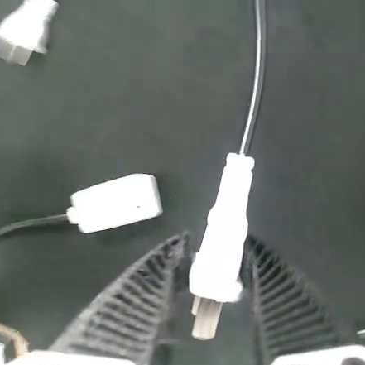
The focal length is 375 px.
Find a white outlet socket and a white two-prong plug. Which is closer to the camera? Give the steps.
White outlet socket: pixel (115, 203), depth: about 24.1 cm
White two-prong plug: pixel (219, 236), depth: about 11.7 cm
Depths: 11.7 < 24.1
Closer: white two-prong plug
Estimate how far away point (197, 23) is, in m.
0.256
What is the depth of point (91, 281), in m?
0.261
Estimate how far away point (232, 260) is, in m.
0.115
